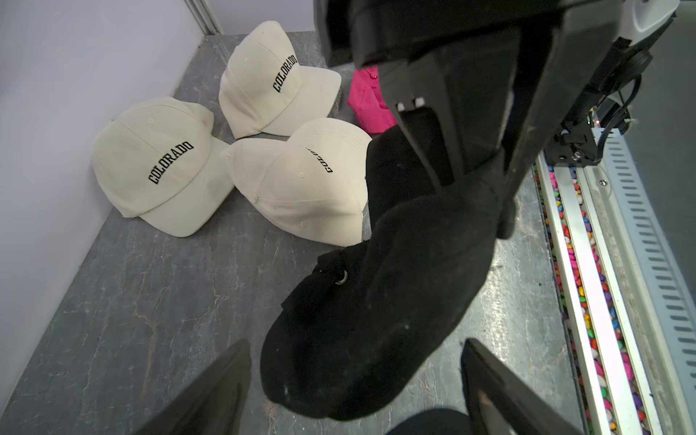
Question: How far must the end effector move forward until its tips are level with the pink cap?
Answer: about 37.3 cm

Question: Report the horizontal and vertical correction that brings the gripper in line with the pink cap.
Answer: right 4.2 cm and up 3.7 cm

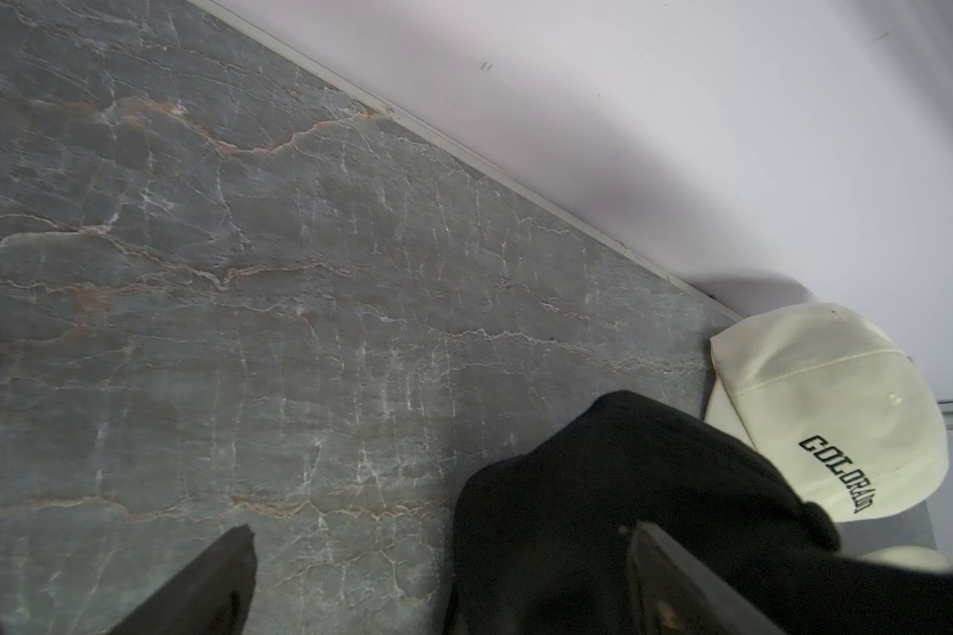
Question: How far must the end effector move forward until its tips are level with the cap at (820,395)?
Answer: about 17.2 cm

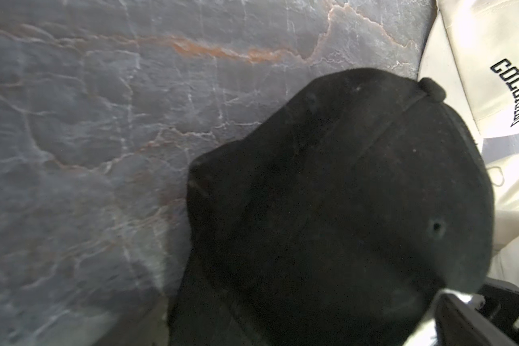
Question: How far must the end effector move forward until its tips are level with the cap at (500,54)?
Answer: about 20.1 cm

